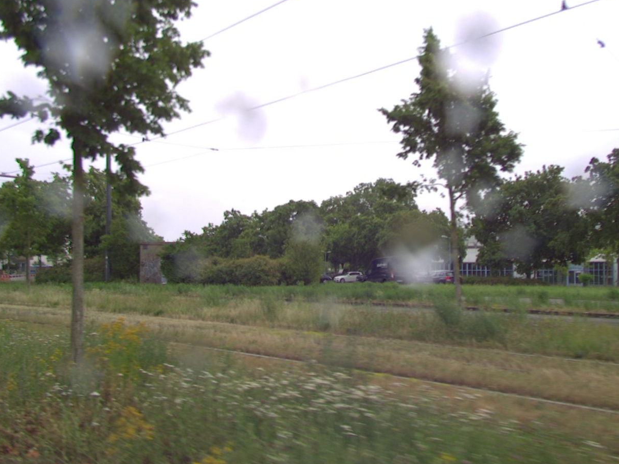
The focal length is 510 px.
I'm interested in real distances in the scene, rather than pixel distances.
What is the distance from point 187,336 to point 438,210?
50312mm

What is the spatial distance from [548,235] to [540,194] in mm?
3285

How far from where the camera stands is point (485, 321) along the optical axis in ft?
34.0

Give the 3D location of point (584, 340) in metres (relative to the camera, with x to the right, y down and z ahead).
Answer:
(5.03, 1.93, 9.11)

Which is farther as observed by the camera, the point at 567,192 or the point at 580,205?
the point at 567,192

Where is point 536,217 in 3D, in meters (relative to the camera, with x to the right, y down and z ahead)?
(17.67, -1.13, 39.24)

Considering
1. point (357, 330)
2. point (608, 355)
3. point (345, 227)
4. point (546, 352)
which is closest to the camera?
point (608, 355)

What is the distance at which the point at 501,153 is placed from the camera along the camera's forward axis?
39.4ft

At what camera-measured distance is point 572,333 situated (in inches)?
383

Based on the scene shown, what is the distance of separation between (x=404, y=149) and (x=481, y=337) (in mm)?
4857

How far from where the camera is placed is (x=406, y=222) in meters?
57.9

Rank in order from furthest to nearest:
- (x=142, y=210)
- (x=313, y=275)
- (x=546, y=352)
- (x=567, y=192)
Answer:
(x=142, y=210) → (x=567, y=192) → (x=313, y=275) → (x=546, y=352)

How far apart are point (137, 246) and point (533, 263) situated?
105ft

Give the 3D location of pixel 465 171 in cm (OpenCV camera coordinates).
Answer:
(395, -149, 1290)

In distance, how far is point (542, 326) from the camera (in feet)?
36.3

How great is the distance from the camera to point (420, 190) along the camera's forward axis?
1314cm

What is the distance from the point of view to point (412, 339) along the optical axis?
34.9 feet

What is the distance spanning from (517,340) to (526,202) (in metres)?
34.2

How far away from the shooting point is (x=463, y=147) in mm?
12568

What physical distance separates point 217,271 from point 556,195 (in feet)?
87.0

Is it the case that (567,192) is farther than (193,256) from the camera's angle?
Yes

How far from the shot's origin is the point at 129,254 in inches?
1594

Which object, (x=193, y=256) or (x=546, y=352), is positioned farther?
(x=193, y=256)
